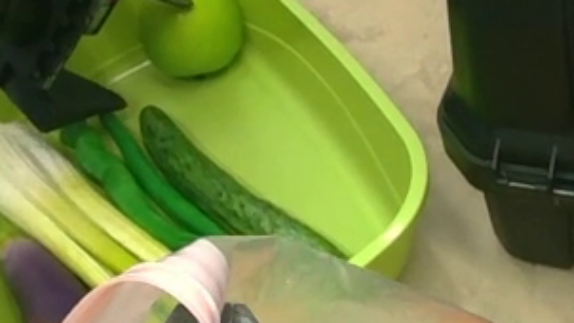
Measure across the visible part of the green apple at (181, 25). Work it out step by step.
True size ≈ 7.7 cm
Endpoints: (141, 25), (244, 25)
Size in pixels = 244 − 141 = 103 px
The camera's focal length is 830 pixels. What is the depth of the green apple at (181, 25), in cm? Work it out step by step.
Depth = focal length × true size ÷ size in pixels = 830 × 7.7 ÷ 103 = 62.0 cm
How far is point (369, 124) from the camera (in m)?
0.499
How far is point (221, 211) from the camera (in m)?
0.526
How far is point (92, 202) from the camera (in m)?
0.560
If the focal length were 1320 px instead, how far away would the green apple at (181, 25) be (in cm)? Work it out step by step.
Depth = focal length × true size ÷ size in pixels = 1320 × 7.7 ÷ 103 = 98.7 cm
